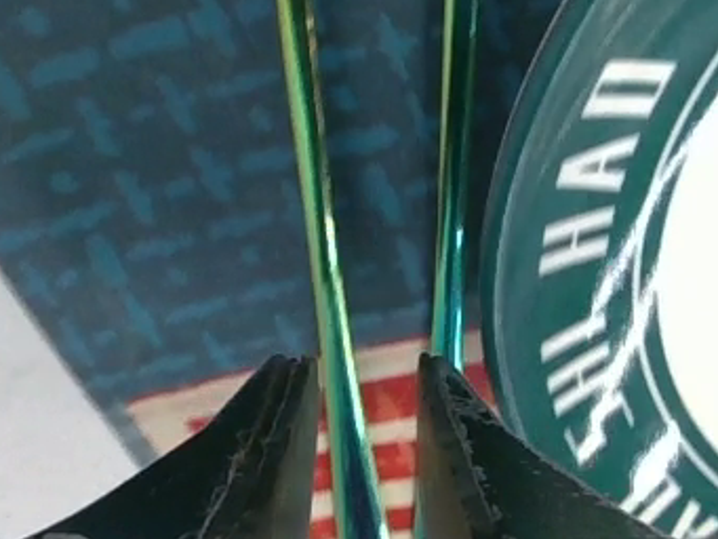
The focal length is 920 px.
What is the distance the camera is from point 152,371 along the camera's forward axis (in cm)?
17.9

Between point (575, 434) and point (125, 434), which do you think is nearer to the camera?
point (575, 434)

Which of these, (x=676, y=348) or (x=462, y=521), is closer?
(x=462, y=521)

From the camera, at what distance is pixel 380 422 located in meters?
0.18

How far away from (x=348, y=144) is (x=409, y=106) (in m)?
0.01

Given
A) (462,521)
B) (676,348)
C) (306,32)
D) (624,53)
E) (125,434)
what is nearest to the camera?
(462,521)

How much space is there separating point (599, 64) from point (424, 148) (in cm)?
3.8

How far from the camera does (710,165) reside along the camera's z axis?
0.13 meters

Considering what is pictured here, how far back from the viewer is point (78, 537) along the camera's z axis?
0.244ft

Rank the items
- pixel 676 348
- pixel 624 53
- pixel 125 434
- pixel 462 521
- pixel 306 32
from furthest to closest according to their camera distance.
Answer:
1. pixel 125 434
2. pixel 676 348
3. pixel 306 32
4. pixel 624 53
5. pixel 462 521

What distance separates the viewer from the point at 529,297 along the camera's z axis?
0.14 meters

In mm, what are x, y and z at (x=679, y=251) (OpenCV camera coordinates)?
(50, -3, 142)

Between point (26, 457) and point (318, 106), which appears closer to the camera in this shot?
point (318, 106)

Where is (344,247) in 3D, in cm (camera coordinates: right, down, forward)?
(-0.3, -0.4, 15.6)

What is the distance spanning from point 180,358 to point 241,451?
0.08m

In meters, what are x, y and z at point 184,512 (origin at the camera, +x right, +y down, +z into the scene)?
(-0.015, 0.021, 0.081)

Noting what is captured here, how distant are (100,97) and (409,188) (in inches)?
2.02

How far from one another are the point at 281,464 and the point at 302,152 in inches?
2.38

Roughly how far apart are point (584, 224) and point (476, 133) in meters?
0.02

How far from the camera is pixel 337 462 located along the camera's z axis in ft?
0.59

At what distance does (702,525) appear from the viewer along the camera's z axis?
17.0 cm

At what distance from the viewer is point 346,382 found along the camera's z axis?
0.554ft

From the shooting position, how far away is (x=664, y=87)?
118 millimetres
